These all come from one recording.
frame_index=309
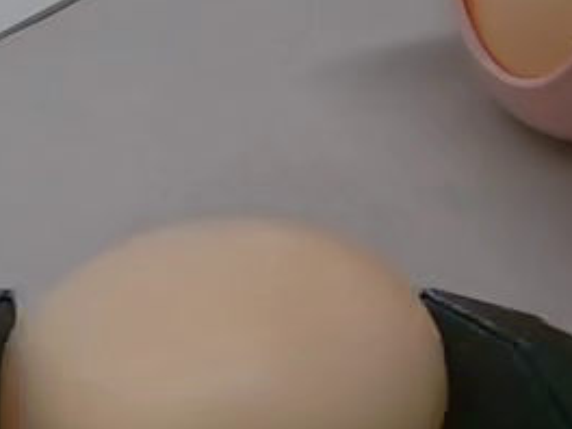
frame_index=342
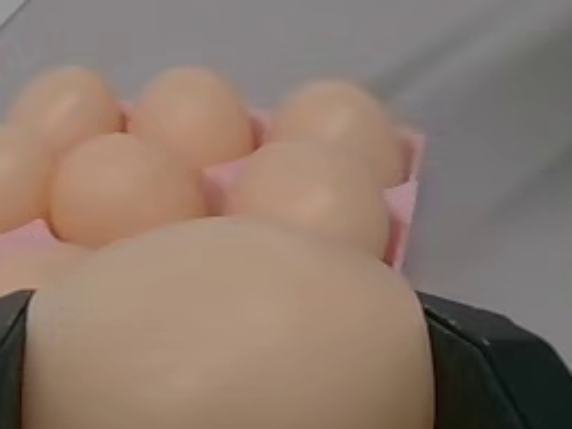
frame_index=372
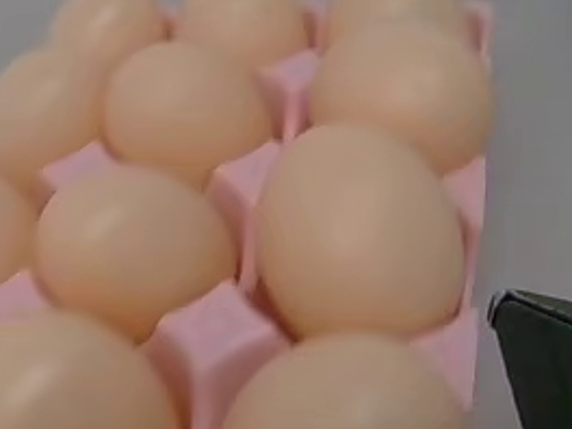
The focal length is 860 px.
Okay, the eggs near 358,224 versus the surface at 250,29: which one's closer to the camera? the eggs near 358,224
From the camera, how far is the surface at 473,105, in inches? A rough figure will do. 8 inches
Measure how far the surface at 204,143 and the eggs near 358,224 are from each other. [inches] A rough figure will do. 2 inches
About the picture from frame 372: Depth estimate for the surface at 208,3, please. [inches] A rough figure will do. 9 inches
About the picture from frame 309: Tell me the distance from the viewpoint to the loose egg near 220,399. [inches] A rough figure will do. 3 inches
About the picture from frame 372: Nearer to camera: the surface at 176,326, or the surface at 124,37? the surface at 176,326
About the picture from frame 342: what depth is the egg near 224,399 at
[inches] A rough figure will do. 3 inches
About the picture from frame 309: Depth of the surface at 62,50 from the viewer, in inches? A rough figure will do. 6 inches
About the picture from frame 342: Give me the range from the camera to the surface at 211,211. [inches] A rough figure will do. 9 inches
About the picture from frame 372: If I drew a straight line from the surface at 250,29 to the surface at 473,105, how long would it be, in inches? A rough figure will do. 3 inches
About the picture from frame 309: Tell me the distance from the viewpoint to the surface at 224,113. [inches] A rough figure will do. 6 inches
